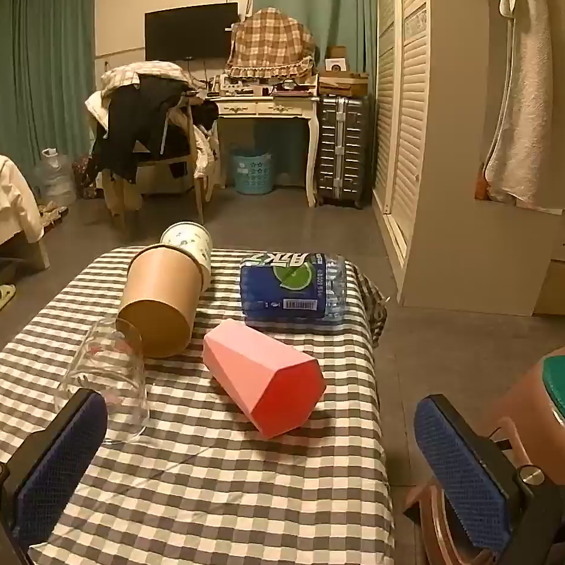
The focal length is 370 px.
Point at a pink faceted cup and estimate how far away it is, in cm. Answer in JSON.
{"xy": [263, 379], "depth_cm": 24.7}
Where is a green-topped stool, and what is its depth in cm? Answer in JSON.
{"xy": [563, 382], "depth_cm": 34.5}
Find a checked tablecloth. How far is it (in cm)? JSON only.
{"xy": [203, 514], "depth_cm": 21.1}
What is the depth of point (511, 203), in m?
1.065
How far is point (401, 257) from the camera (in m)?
1.475
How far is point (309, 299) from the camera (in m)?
0.381
